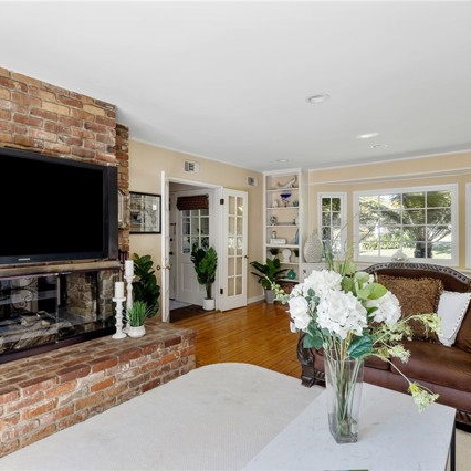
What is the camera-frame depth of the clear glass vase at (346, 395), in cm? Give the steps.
Opposite edges: (335, 349), (335, 440)
Actual size across the view ~ 36.5 cm
Size in pixels = 440 - 349 = 91 px
Focal length ~ 330 px
Distance from the camera = focal length * actual size / size in pixels = 330 * 36.5 / 91 = 132.4 cm
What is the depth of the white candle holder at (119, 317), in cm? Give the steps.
Opposite edges: (119, 297), (119, 339)
Actual size across the view ~ 34.9 cm
Size in pixels = 339 - 297 = 42 px
Distance from the camera = focal length * actual size / size in pixels = 330 * 34.9 / 42 = 274.2 cm
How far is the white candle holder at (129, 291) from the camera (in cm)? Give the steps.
Opposite edges: (128, 275), (128, 309)
Actual size across the view ~ 29.9 cm
Size in pixels = 309 - 275 = 34 px
Distance from the camera = focal length * actual size / size in pixels = 330 * 29.9 / 34 = 290.2 cm
